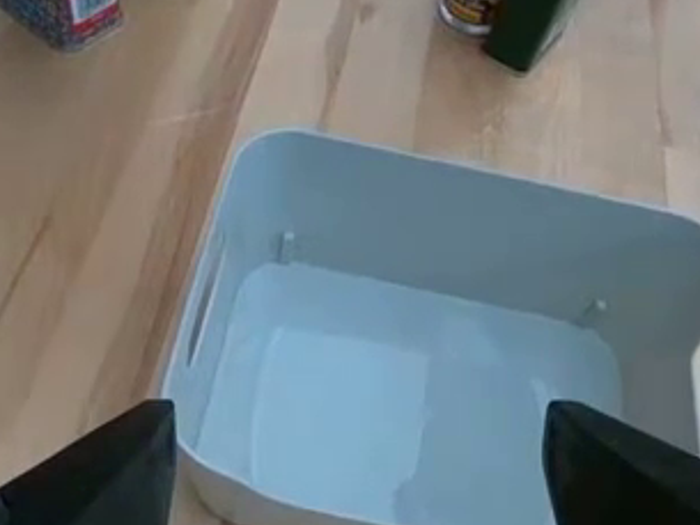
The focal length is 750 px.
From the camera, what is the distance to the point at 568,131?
0.431 meters

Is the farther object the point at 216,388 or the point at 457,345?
the point at 457,345

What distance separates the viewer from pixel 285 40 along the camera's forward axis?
1.429 feet

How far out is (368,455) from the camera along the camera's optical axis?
30.2cm

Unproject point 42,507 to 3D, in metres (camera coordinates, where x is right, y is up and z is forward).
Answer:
(-0.030, -0.024, 0.068)

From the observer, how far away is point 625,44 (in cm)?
48.5

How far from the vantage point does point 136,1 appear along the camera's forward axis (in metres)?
0.433

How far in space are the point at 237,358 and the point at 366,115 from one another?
16.5 cm

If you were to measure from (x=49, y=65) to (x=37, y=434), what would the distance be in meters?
0.211

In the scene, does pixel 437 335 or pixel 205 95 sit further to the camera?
pixel 205 95

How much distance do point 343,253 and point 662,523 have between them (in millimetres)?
264

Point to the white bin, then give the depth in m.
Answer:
(471, 354), 0.338 m

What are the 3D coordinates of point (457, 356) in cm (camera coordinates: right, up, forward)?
(4.8, -4.3, 33.6)

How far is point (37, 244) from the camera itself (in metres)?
0.331

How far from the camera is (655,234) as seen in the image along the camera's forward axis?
0.995 ft

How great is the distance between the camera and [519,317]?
1.155 ft

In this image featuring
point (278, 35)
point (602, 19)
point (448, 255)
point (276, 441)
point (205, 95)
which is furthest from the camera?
point (602, 19)

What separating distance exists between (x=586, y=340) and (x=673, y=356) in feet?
0.155
